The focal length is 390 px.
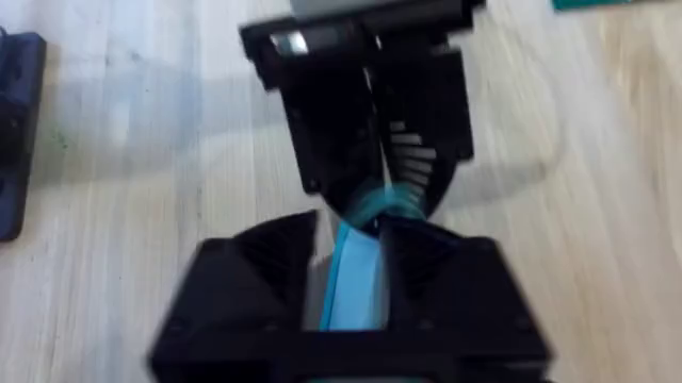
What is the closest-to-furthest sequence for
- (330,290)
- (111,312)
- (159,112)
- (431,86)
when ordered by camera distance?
(431,86)
(330,290)
(111,312)
(159,112)

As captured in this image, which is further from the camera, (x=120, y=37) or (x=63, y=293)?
(x=120, y=37)

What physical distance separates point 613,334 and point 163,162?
371 millimetres

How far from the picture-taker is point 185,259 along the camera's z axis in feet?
1.00

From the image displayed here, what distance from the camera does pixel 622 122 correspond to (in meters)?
0.32

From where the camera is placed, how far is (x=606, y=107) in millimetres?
325

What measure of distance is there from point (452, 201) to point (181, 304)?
23.5cm

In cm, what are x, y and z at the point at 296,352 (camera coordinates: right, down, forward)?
(-1.2, 4.2, 9.8)

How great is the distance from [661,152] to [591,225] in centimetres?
8.7

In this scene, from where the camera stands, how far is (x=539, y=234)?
298 mm

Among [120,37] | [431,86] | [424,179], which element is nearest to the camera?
[431,86]

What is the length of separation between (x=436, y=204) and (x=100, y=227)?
0.886ft

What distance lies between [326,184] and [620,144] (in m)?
0.26

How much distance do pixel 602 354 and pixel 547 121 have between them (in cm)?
18.0

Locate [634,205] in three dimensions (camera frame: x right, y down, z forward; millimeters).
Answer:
(223, 15, 301)

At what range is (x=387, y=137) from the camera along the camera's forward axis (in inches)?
7.82

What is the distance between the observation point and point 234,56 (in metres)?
0.36

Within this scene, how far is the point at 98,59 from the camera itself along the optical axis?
14.36 inches

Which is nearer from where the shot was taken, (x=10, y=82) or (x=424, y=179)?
(x=424, y=179)

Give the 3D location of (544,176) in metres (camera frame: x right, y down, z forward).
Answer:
(0.158, -0.008, 0.311)

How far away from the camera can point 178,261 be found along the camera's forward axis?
0.31m

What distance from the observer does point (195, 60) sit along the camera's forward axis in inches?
14.13
